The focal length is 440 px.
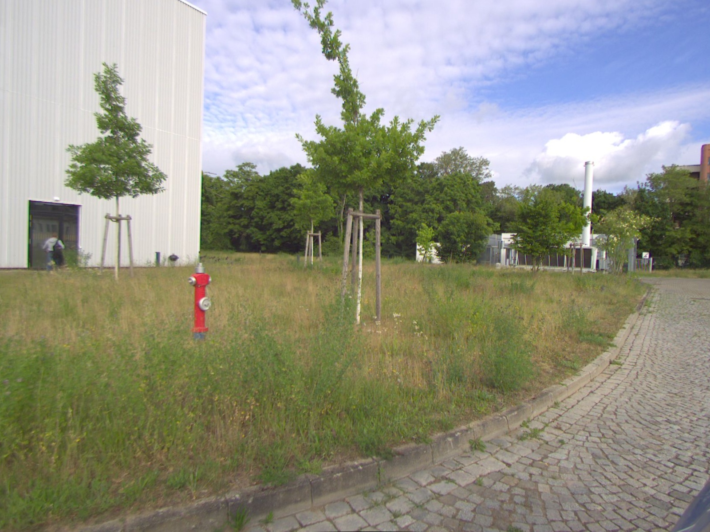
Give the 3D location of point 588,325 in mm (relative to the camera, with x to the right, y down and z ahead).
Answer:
(4485, 1097, 8299)

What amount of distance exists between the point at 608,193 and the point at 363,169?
70523mm

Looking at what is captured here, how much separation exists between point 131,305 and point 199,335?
320cm

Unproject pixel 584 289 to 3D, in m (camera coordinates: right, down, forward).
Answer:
(8.83, 0.89, 16.61)

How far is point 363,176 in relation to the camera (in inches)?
290

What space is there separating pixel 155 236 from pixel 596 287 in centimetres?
2123

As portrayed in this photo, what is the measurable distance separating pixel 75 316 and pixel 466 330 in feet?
21.2

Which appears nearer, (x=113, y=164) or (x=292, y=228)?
(x=113, y=164)

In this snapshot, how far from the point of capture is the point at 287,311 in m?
8.73

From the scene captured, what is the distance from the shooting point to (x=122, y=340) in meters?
5.87

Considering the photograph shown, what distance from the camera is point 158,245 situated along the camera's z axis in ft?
79.2

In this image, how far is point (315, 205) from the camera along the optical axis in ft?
65.0

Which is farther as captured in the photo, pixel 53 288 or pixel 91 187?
pixel 91 187

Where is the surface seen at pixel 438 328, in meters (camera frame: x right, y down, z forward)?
(1.40, 1.01, 7.34)

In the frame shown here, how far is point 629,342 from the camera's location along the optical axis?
8.00 meters

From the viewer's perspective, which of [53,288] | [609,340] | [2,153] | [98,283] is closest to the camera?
[609,340]

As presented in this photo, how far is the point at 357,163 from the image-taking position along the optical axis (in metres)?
7.87

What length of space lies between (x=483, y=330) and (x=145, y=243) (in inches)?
822

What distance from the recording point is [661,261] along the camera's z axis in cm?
5907

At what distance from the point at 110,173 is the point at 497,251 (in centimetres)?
3732

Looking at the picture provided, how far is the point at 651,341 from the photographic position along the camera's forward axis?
8.07 metres

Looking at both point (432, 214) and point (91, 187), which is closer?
point (91, 187)

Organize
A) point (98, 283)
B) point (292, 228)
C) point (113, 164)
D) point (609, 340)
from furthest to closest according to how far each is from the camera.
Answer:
point (292, 228), point (113, 164), point (98, 283), point (609, 340)
